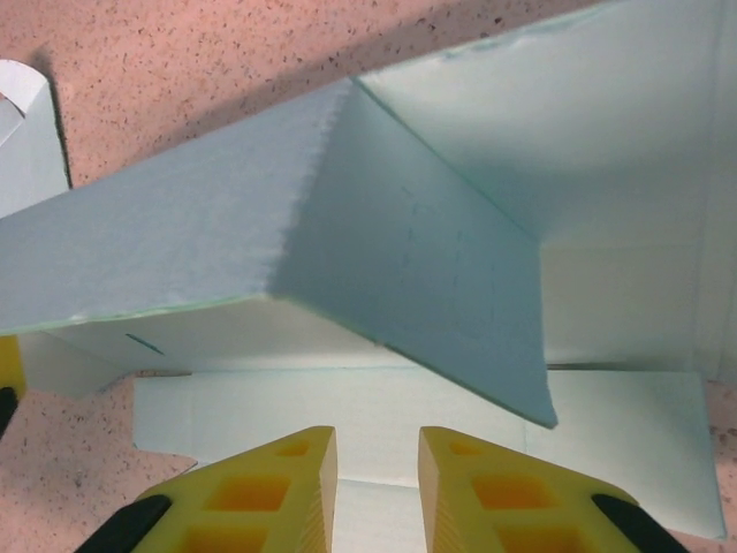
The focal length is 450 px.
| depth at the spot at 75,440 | 25.2 centimeters |
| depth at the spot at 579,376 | 12.5 centimeters |
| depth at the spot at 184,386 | 20.7 centimeters |
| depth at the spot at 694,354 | 11.2 centimeters |
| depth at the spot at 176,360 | 19.7 centimeters |
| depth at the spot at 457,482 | 6.6 centimeters |
